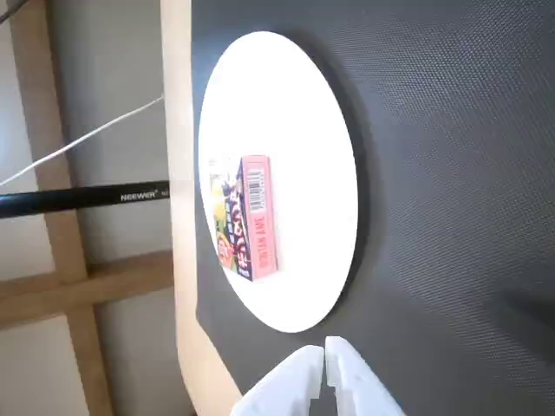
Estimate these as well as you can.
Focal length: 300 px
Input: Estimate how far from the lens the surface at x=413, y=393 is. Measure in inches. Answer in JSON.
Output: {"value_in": 5.3}
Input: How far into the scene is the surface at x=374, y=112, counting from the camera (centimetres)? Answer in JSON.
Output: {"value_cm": 12.2}
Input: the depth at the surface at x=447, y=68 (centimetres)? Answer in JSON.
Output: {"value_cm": 9.9}
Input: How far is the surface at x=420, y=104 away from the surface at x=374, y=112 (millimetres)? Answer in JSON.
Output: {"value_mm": 18}
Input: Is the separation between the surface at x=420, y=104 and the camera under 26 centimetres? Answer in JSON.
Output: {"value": true}
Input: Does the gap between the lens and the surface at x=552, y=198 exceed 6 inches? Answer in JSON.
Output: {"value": false}
